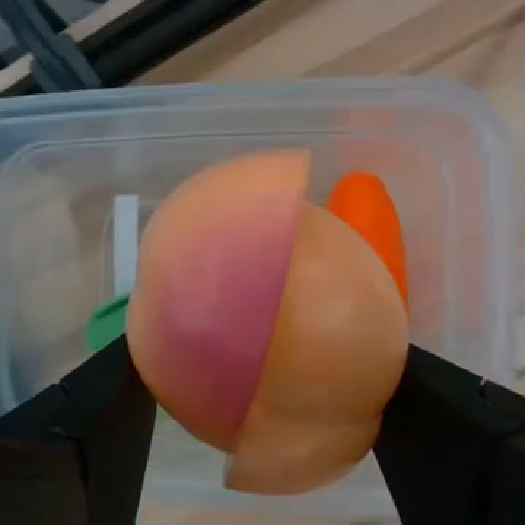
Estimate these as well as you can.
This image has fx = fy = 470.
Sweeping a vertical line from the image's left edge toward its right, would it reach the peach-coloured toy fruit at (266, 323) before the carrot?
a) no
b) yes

b)

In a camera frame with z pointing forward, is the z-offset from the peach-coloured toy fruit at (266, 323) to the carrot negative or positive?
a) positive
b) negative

a)

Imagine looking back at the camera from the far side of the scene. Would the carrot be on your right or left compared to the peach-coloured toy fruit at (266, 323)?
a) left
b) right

a)

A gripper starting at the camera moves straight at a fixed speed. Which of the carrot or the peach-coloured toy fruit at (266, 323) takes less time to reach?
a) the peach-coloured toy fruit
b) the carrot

a)

